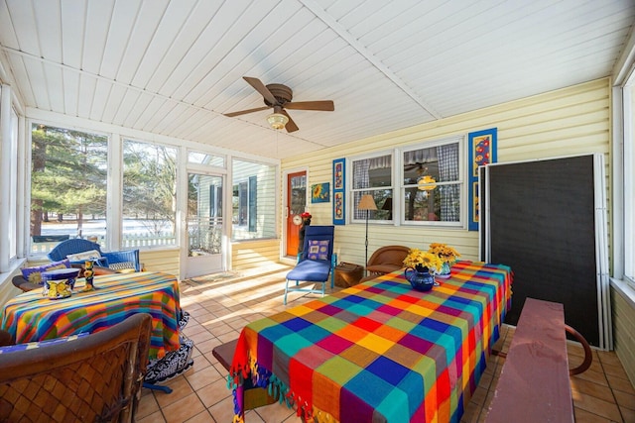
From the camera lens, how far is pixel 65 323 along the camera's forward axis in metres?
1.38

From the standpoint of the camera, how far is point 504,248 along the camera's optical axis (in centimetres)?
293

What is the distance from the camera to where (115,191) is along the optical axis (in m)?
4.07

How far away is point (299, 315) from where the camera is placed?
4.23 ft

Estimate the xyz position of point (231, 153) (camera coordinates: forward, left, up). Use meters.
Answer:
(5.43, 1.90, 1.29)

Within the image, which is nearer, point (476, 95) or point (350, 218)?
point (476, 95)

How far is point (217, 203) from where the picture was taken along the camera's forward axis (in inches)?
210

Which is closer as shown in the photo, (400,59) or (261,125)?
(400,59)

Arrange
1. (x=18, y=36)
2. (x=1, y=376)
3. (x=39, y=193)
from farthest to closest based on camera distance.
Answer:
(x=39, y=193), (x=18, y=36), (x=1, y=376)

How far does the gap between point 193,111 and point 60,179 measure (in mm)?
2279

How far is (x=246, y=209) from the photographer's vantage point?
6172 mm

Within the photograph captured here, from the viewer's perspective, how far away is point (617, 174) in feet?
7.89

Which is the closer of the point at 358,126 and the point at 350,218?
the point at 358,126

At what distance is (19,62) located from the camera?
2.38m

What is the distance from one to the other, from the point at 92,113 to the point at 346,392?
4792 millimetres

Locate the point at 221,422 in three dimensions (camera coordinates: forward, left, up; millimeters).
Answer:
(1601, 623, -1375)

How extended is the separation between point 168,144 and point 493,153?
531 centimetres

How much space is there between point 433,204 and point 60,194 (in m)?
5.64

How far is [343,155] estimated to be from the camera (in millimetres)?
4984

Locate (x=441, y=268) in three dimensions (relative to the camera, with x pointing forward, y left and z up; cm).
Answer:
(189, -95, -44)

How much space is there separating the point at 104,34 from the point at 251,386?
282 centimetres

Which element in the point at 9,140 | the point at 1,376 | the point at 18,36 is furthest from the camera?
the point at 9,140

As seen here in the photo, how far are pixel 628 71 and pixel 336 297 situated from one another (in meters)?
3.28
